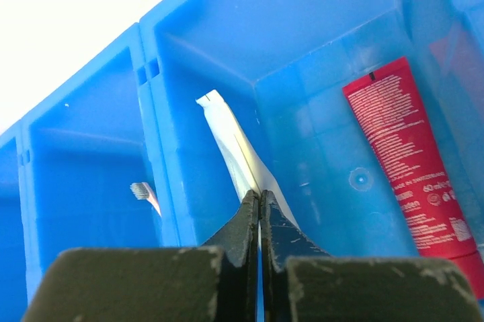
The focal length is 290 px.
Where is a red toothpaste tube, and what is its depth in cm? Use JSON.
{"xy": [383, 96], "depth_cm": 19.3}
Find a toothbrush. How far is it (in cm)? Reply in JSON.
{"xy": [142, 190], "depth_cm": 29.4}
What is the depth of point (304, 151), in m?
0.23
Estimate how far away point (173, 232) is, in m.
0.15
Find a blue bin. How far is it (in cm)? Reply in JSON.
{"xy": [274, 51], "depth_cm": 22.5}
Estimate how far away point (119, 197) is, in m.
0.29
